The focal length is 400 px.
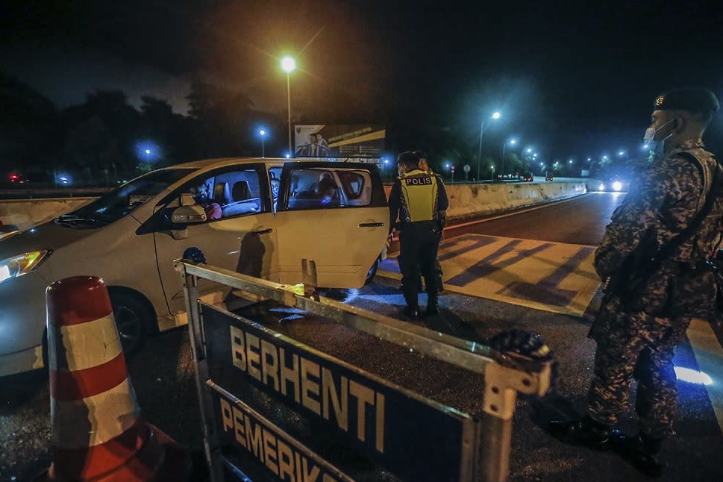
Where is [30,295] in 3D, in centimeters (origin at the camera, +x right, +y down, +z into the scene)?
(-242, 39, 289)

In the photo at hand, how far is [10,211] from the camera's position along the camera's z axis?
702 cm

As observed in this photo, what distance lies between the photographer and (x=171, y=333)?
13.1 feet

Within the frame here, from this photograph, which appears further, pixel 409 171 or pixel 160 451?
pixel 409 171

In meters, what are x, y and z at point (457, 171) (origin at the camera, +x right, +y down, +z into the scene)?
(15.22, -11.05, 63.05)

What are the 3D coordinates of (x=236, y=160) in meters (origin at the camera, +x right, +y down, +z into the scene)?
(-1.35, -0.86, 4.27)

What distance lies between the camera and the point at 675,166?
205 centimetres

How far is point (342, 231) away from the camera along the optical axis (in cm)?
458

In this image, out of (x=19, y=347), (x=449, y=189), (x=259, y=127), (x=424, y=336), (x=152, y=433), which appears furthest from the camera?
(x=259, y=127)

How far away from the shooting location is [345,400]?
1.22 meters

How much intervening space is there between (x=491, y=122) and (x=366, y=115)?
29.1 meters

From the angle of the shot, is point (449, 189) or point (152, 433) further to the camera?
point (449, 189)

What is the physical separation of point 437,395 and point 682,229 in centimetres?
183

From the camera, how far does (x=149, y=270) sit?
11.2 feet

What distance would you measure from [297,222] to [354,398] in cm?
326

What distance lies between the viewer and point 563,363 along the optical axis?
11.3 feet

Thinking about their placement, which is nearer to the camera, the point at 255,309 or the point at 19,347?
the point at 19,347

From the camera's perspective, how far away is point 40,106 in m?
46.1

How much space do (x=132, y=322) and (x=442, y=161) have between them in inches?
2247

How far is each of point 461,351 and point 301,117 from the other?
47.3m

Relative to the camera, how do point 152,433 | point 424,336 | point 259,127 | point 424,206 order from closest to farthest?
point 424,336, point 152,433, point 424,206, point 259,127

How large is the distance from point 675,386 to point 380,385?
200 cm

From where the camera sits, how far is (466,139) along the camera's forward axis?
2434 inches
